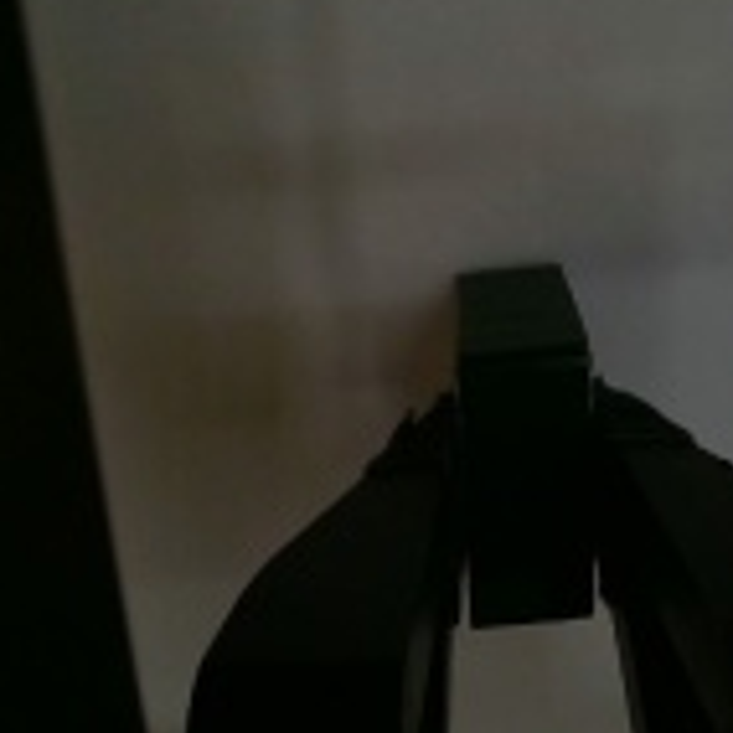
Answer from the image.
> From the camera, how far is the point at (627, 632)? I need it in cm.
Around 11.5 cm.
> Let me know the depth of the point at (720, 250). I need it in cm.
Around 15.2 cm.
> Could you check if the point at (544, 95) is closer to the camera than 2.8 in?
Nope.
